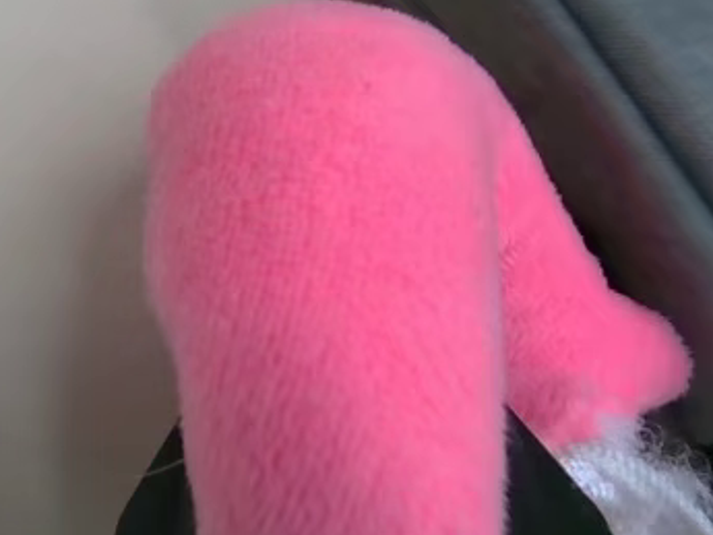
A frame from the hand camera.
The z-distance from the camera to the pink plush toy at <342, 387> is 6 cm.
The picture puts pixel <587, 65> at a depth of 10 cm.
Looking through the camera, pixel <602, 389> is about 9 cm away.
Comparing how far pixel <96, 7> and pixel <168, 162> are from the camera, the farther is pixel <96, 7>.
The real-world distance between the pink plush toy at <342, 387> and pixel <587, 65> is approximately 6 cm.
